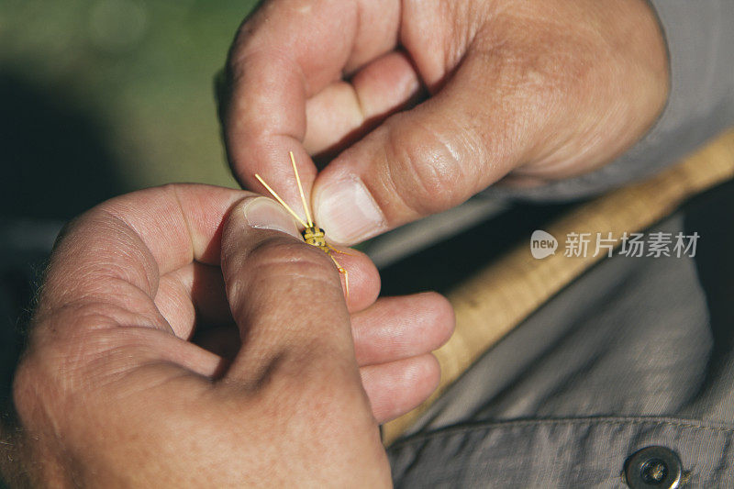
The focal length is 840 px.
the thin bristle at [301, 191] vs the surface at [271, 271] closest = surface at [271, 271]
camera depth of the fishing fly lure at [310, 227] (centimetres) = 18
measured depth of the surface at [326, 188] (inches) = 7
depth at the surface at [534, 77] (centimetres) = 18
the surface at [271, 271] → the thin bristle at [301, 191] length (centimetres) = 5
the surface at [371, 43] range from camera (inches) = 8
